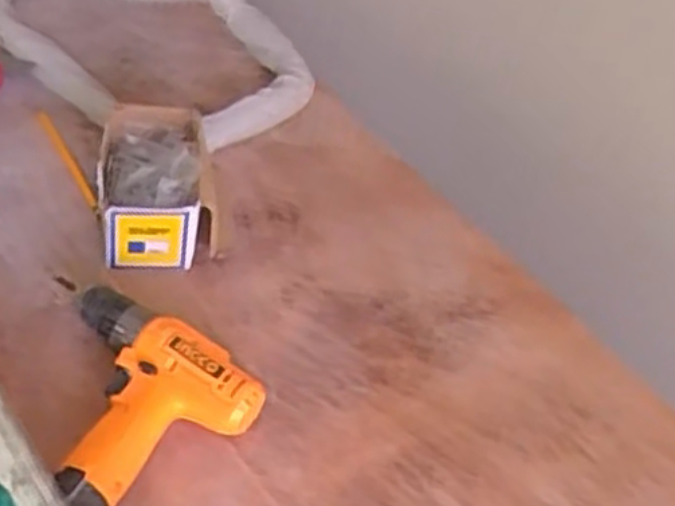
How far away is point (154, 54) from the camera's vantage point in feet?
3.629

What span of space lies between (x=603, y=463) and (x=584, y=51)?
672mm

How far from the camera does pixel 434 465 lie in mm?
794

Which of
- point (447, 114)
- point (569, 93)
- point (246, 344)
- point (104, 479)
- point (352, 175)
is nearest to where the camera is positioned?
point (104, 479)

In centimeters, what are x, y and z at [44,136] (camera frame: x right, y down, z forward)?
(-30.7, -12.3, 96.3)

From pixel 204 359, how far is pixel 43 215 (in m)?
0.252

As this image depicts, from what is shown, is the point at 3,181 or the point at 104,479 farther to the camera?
the point at 3,181

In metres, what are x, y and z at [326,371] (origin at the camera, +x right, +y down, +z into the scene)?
(-0.010, 0.104, 0.837)

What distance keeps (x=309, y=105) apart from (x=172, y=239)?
273mm

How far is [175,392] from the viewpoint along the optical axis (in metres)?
0.753

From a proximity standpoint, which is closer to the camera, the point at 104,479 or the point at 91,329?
the point at 104,479

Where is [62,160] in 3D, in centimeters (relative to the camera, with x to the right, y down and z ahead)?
(-28.4, -9.6, 95.1)

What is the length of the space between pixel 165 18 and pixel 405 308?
464mm

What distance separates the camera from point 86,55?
1051mm

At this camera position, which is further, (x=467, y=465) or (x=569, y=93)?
(x=569, y=93)

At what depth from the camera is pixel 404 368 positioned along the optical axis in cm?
84.8

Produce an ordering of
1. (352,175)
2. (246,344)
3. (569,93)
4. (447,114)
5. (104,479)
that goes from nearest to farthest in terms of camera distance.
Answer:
(104,479) < (246,344) < (352,175) < (569,93) < (447,114)

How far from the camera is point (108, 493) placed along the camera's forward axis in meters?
0.686

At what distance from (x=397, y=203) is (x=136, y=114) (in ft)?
0.898

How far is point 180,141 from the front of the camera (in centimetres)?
88.2

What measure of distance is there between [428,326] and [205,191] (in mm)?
237

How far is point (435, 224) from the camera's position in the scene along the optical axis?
0.941 metres

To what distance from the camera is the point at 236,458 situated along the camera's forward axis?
2.507 ft
